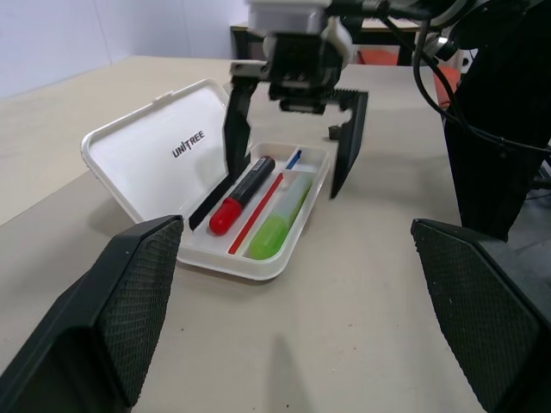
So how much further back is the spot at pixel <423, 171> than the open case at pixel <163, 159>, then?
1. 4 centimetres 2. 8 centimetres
2. 8 centimetres
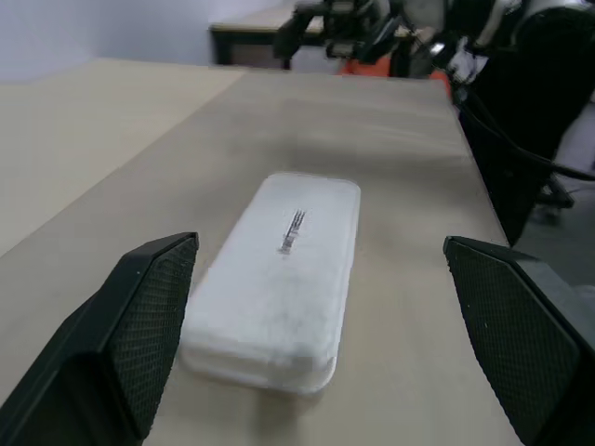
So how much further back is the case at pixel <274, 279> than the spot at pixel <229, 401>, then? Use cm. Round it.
3 centimetres
